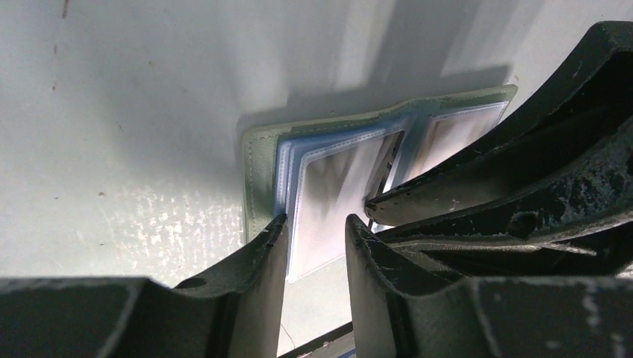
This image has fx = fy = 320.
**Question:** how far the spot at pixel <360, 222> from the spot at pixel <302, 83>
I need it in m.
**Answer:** 0.058 metres

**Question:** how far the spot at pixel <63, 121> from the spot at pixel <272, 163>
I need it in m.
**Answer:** 0.069 metres

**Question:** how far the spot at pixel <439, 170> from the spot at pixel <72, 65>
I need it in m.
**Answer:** 0.134 metres

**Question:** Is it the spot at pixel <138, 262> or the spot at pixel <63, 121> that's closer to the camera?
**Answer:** The spot at pixel <63, 121>

